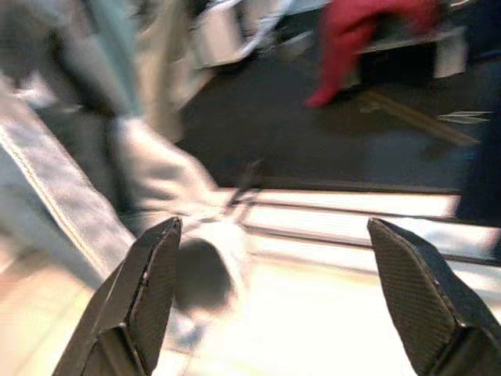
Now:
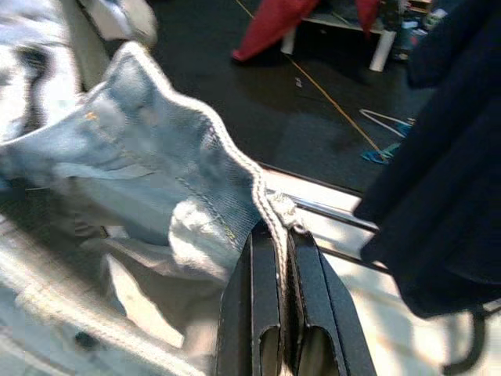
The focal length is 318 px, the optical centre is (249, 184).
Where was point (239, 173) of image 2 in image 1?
moved
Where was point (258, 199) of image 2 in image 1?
moved
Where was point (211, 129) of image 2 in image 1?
moved
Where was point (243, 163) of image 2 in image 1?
moved
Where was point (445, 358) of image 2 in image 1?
out of view
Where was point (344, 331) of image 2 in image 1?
on the gripper
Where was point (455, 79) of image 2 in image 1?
out of view
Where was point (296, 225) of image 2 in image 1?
moved
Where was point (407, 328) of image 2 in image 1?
out of view
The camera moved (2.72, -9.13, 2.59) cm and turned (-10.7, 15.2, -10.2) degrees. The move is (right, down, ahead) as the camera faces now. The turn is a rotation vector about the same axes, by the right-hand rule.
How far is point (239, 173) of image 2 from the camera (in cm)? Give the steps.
Same point in image 1: it moved, so can't triangulate
Depth by eye ~ 9.6 cm
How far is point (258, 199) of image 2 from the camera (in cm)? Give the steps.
Same point in image 1: it moved, so can't triangulate
Depth by eye ~ 9.2 cm
